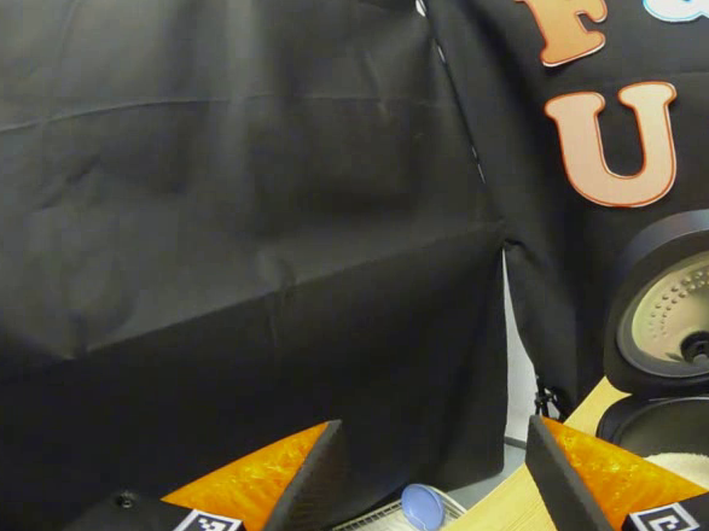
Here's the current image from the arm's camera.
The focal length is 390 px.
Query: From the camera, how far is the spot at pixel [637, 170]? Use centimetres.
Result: 63.5
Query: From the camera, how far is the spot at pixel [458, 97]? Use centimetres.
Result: 98.1
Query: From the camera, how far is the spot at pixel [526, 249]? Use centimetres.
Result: 98.2
